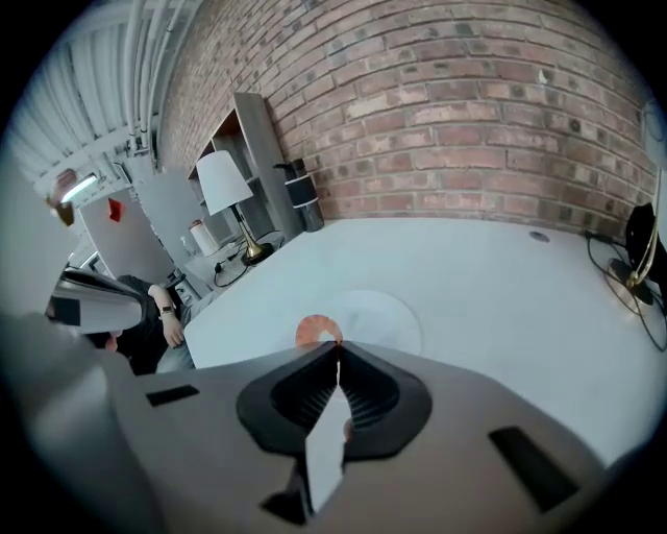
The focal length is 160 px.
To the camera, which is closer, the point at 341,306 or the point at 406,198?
the point at 341,306

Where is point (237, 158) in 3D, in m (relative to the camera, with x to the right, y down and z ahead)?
(-0.465, -0.505, 0.582)

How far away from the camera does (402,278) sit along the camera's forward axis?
25.3 cm

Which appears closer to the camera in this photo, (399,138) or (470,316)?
(470,316)

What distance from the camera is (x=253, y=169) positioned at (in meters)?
0.638

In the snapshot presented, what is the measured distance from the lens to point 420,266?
0.267 meters

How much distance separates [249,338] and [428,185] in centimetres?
54.1

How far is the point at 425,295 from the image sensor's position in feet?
0.697

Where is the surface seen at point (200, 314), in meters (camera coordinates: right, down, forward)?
(-0.339, 0.121, 0.314)

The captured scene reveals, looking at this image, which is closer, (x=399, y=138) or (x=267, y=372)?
(x=267, y=372)

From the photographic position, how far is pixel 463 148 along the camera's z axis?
26.9 centimetres

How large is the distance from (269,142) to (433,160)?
0.551m

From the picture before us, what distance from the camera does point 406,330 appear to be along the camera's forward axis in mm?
171

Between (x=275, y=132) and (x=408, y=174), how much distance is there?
52.3 cm

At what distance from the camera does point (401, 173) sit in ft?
1.281

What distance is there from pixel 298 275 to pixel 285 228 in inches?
12.79

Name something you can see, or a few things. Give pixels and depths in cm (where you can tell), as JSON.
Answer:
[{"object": "shrimp", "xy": [313, 331], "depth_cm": 12.0}, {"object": "tabletop", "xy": [499, 282]}, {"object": "plate", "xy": [389, 313], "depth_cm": 19.7}]

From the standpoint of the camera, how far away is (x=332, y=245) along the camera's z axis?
16.66 inches
